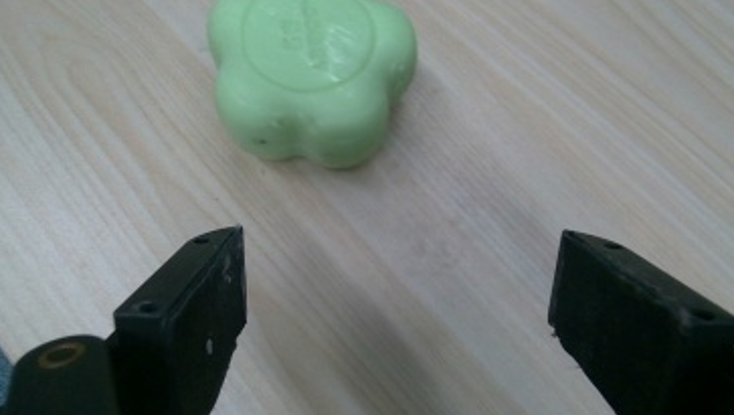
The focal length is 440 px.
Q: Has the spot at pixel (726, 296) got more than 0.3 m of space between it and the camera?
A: no
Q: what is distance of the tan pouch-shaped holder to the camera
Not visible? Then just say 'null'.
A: null
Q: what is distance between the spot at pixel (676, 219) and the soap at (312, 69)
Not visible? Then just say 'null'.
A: 0.139 m
